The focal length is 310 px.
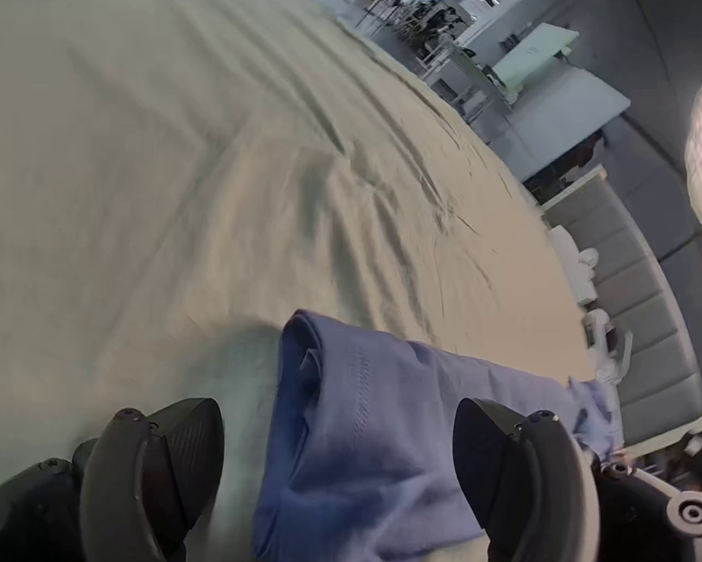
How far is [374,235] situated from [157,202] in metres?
0.15

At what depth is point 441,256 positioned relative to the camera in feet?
0.93

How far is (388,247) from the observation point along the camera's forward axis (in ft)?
0.75

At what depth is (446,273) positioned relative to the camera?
27.4 centimetres

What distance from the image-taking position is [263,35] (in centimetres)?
27.2

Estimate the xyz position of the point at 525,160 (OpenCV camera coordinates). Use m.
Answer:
(1.898, -1.273, 2.816)

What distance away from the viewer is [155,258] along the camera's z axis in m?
0.11

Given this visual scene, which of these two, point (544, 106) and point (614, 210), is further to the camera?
point (544, 106)

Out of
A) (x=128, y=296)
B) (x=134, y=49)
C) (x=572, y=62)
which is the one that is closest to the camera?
(x=128, y=296)

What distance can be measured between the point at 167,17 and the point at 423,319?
35.7 centimetres

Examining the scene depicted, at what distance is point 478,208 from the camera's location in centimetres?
45.3

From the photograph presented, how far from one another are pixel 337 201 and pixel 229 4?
339 millimetres

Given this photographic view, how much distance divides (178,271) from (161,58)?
0.582 ft

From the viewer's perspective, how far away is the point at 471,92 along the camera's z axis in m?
4.03

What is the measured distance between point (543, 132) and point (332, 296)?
12.169 feet

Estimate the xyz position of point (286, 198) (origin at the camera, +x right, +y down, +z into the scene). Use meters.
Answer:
(-0.039, -0.050, 0.181)

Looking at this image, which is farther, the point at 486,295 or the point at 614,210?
the point at 614,210

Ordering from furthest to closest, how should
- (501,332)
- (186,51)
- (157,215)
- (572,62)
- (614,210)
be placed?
(572,62) → (614,210) → (501,332) → (186,51) → (157,215)

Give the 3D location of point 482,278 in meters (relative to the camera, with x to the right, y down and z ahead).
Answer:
(0.151, -0.001, 0.333)

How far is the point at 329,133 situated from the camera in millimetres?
250

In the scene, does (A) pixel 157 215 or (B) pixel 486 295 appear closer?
(A) pixel 157 215

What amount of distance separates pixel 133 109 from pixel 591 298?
1190 millimetres

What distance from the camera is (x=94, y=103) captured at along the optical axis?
0.369 feet
